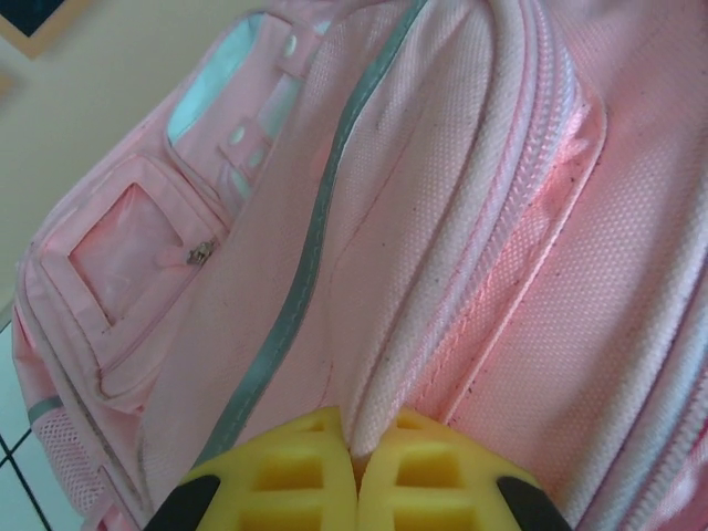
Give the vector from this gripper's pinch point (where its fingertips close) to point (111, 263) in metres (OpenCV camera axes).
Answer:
(-0.156, -0.037, 0.186)

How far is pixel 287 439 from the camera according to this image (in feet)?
0.246

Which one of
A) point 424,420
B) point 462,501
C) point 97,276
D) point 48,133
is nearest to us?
point 462,501

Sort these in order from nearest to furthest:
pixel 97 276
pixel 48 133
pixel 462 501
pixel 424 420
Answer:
pixel 462 501 < pixel 424 420 < pixel 97 276 < pixel 48 133

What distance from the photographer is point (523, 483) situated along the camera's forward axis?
6.2cm

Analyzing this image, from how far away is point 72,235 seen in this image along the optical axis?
11.53 inches

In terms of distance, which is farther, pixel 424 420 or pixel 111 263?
pixel 111 263

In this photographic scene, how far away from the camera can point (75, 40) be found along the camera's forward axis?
0.333 m

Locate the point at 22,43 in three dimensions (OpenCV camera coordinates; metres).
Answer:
(-0.238, -0.162, 0.313)

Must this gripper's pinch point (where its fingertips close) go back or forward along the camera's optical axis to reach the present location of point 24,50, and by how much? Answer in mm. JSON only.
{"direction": "forward", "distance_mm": 222}

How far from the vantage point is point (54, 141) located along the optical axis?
35.9 centimetres

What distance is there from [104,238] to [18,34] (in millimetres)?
165

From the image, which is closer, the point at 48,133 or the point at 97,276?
the point at 97,276

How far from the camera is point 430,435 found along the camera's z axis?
0.077m

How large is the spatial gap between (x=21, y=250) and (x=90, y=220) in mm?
142

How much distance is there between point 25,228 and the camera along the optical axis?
37.7cm

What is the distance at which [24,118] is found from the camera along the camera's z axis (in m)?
0.337

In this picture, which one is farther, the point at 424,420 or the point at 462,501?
the point at 424,420

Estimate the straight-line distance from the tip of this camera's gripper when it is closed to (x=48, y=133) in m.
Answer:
0.386

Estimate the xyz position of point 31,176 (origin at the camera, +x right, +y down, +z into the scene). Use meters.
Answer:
(-0.266, -0.076, 0.360)

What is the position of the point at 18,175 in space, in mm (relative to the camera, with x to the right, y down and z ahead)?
(-272, -76, 353)

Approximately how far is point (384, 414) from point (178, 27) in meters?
0.414

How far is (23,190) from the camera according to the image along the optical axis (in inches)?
14.24

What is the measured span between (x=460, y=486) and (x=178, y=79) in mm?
434

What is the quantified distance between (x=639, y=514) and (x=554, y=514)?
71 millimetres

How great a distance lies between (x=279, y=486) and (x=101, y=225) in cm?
28.1
